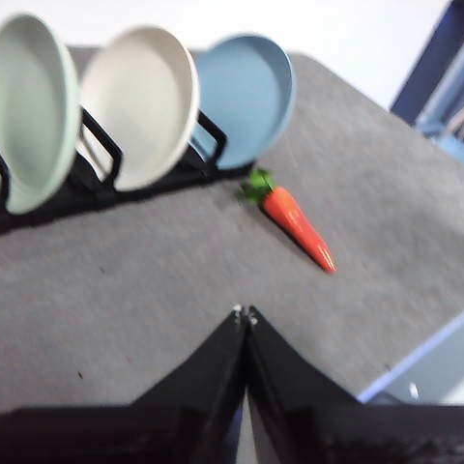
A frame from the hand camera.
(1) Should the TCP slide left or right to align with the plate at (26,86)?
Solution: Left
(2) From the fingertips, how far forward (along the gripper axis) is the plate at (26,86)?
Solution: 37 cm
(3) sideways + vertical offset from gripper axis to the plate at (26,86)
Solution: Left: 23 cm, up: 5 cm
